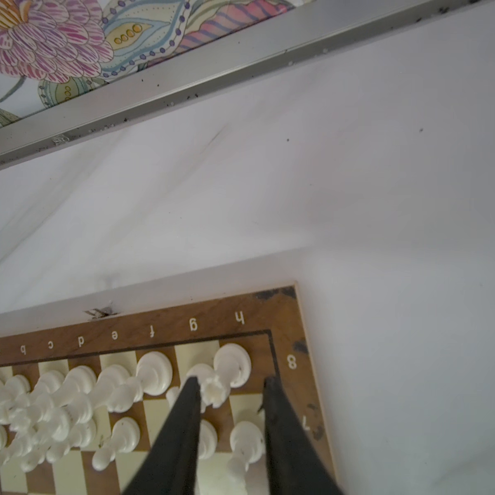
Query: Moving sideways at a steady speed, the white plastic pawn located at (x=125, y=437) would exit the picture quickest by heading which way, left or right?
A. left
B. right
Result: A. left
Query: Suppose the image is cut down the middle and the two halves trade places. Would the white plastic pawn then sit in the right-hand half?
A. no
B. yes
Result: B. yes
